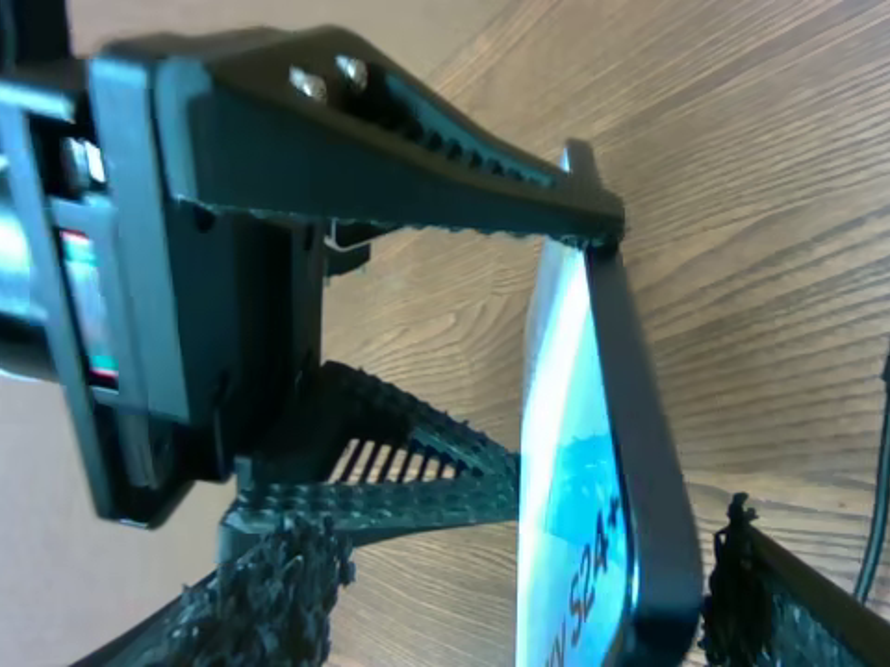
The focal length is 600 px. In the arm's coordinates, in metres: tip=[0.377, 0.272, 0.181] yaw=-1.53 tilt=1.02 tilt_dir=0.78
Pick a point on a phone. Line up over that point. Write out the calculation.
Phone: pixel (610, 564)
Going straight down, the gripper lands at: (559, 549)
Gap right in the image ≈ 0.030 m
Gap up in the image ≈ 0.002 m
Image right, in the arm's axes = (cos(yaw), sin(yaw)) = (cos(-1.53), sin(-1.53)) = (0.041, -0.999)
Image up, in the arm's axes = (-sin(yaw), cos(yaw)) = (0.999, 0.041)
Move = gap right · image right + gap up · image up = 0.030 · (0.041, -0.999) + 0.002 · (0.999, 0.041) = (0.003, -0.030) m
Goal = tip + move = (0.377, 0.272) + (0.003, -0.030) = (0.380, 0.242) m
Length of the move = √(0.003² + (-0.030)²) = 0.030 m
Lined up already (within 0.02 m)? 0.030 ≥ 0.02, so no
